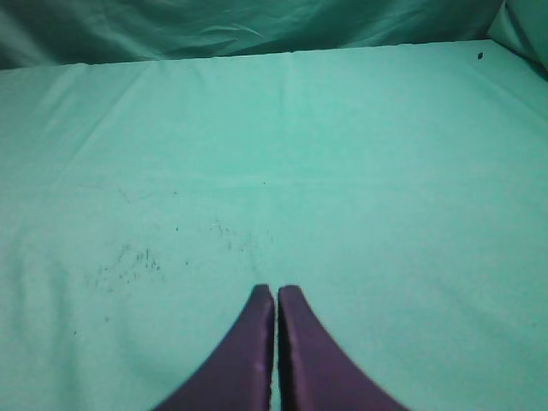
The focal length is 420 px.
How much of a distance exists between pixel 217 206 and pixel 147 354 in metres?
0.145

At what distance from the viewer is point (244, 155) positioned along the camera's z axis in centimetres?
44.1

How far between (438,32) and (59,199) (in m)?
0.576

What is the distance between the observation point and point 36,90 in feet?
2.114

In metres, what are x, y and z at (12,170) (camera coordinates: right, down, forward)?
(-0.287, -0.021, 0.461)

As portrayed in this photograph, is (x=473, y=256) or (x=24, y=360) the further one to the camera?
(x=473, y=256)

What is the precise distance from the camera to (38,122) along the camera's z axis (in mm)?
551

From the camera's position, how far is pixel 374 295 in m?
0.284

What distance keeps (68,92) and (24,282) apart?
0.386 meters

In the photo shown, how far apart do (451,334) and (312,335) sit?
0.669 feet

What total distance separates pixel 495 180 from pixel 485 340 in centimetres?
16.6

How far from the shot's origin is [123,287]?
0.312 m

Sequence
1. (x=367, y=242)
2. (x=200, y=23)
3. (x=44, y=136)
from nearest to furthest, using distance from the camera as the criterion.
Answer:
(x=367, y=242) < (x=44, y=136) < (x=200, y=23)

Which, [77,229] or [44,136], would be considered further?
[44,136]

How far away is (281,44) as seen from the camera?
69.3cm

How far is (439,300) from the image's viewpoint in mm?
276

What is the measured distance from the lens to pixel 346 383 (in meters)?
0.071

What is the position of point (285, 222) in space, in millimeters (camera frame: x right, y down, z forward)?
(8, 27, 351)

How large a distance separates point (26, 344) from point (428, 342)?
257mm

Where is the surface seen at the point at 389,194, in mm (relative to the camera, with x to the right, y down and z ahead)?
(99, 4, 366)

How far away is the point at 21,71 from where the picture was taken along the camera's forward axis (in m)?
0.722

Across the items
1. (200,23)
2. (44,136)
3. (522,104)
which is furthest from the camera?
(200,23)

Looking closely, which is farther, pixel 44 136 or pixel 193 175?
pixel 44 136
